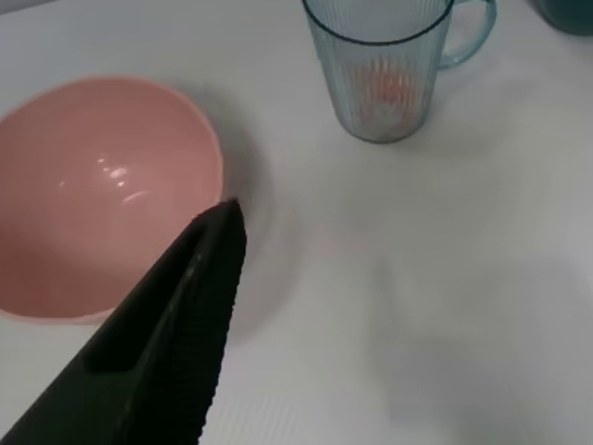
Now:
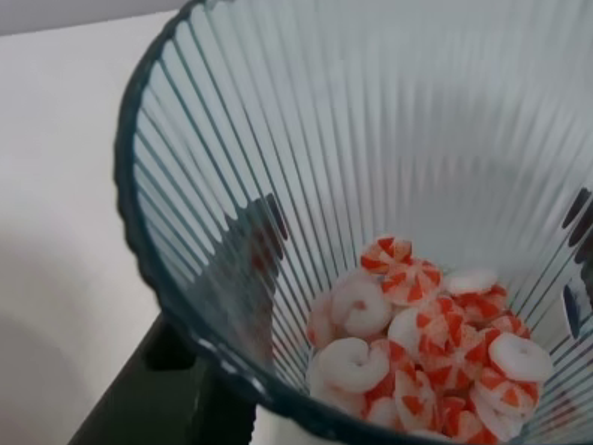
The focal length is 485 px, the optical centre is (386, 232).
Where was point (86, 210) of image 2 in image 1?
[213, 63]
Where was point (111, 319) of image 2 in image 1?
[246, 106]
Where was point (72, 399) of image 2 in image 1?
[241, 136]
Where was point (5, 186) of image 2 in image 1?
[167, 58]
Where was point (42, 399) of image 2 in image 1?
[229, 137]
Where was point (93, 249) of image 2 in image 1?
[225, 80]
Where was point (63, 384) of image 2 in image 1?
[235, 131]
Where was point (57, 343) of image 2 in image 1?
[226, 118]
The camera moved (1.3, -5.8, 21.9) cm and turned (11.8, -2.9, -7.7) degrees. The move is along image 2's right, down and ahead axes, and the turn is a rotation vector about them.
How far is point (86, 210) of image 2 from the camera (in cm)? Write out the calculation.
In image 1: (213, 63)
Lens distortion: small
Without the rotation = (213, 63) rotated by (-11.8, 2.9, 7.7) degrees = (264, 152)
Disparity in x = 264 - 86 = 178 px
Pixels from centre = 264 - 386 = -122 px
Depth = (focal length × move right - pixels from centre × move ahead) / disparity = (485 × 1.3 - (-122) × 21.9) / 178 = (630.5 - (-2671.8)) / 178 = 3302.3 / 178 = 18.6 cm
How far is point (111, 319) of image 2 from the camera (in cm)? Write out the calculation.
In image 1: (246, 106)
Lens distortion: small
Without the rotation = (246, 106) rotated by (-11.8, 2.9, 7.7) degrees = (287, 194)
Disparity in x = 287 - 111 = 176 px
Pixels from centre = 287 - 386 = -99 px
Depth = (focal length × move right - pixels from centre × move ahead) / disparity = (485 × 1.3 - (-99) × 21.9) / 176 = (630.5 - (-2168.1)) / 176 = 2798.6 / 176 = 15.9 cm
